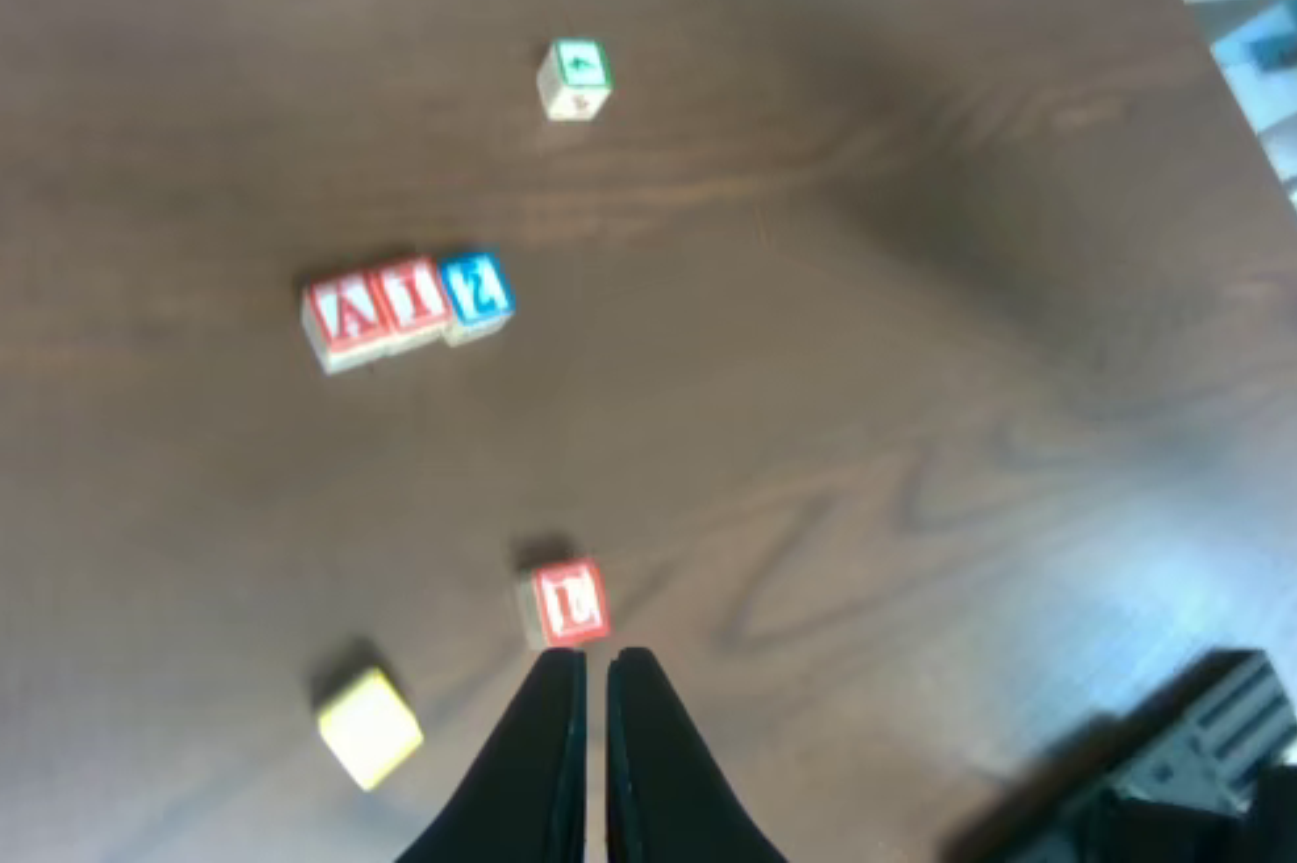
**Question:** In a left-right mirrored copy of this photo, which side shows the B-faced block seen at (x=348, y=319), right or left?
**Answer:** right

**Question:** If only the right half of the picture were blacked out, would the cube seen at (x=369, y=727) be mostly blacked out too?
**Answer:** no

